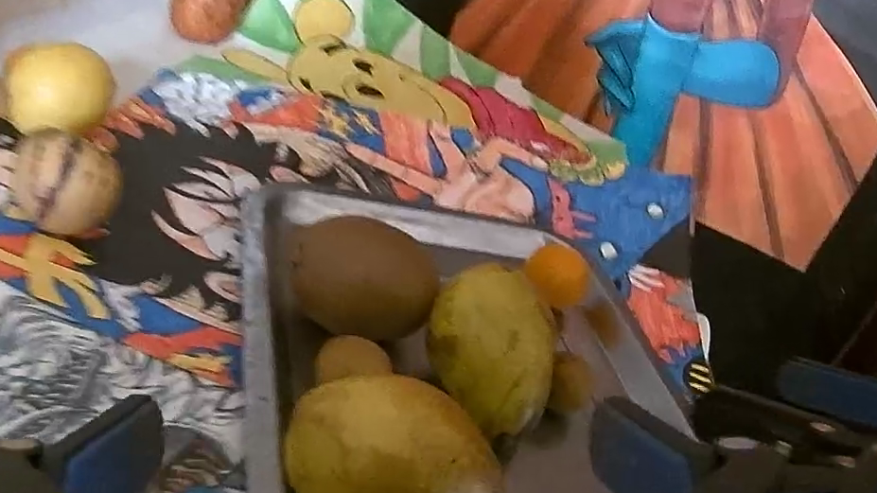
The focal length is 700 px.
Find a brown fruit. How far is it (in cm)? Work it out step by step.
Position in the image: (367, 277)
Opposite edges: (290, 266), (438, 292)
Span in pixels = sqrt((438 - 290)**2 + (292 - 266)**2) = 150 px
Physical span ~ 6.2 cm
Depth = focal length * physical span / span in pixels = 700 * 6.2 / 150 = 28.9 cm
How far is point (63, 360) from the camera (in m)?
0.229
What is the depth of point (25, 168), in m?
0.267
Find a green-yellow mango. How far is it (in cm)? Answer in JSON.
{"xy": [490, 348], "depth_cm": 26.2}
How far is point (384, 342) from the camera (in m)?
0.302
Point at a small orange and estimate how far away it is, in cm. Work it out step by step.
Position in the image: (558, 272)
Opposite edges: (542, 247), (579, 304)
Span in pixels = sqrt((579 - 542)**2 + (304 - 247)**2) = 68 px
Physical span ~ 3.7 cm
Depth = focal length * physical span / span in pixels = 700 * 3.7 / 68 = 38.1 cm
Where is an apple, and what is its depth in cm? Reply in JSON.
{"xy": [206, 3], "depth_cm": 53.6}
